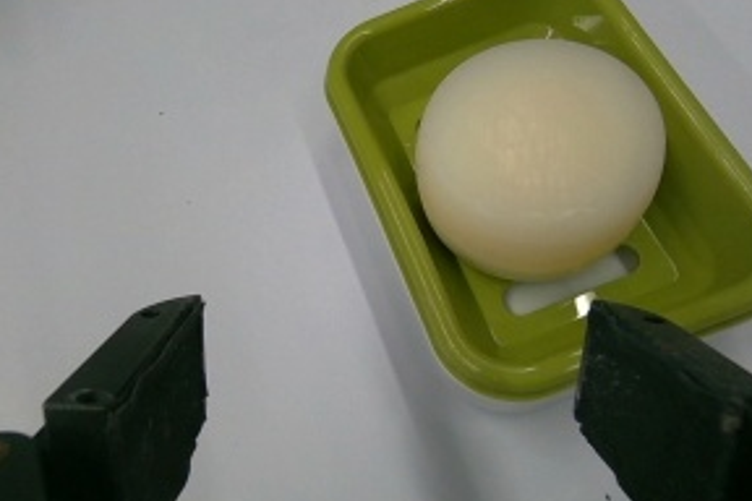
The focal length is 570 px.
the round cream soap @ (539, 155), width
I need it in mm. 66 millimetres
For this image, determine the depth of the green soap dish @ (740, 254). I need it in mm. 149 millimetres
